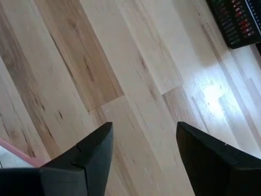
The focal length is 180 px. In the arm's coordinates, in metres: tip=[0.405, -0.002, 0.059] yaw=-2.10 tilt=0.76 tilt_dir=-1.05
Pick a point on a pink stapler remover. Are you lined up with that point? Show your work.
Pink stapler remover: at (0, 155)
Going straight down, the gripper lands at: (110, 136)
Error right in the picture ≈ -0.083 m
Error up in the picture ≈ -0.017 m
Picture right, in the arm's axes = (cos(yaw), sin(yaw)) = (cos(-2.10), sin(-2.10)) = (-0.505, -0.863)
Picture up, in the arm's axes = (-sin(yaw), cos(yaw)) = (0.863, -0.505)
Move = error right · picture right + error up · picture up = -0.083 · (-0.505, -0.863) + (-0.017) · (0.863, -0.505) = (0.027, 0.080) m
New position = tip + move = (0.405, -0.002) + (0.027, 0.080) = (0.432, 0.078) m
Length of the move = √(0.027² + 0.080²) = 0.084 m
Lined up (within 0.02 m)? 0.084 ≥ 0.02, so no
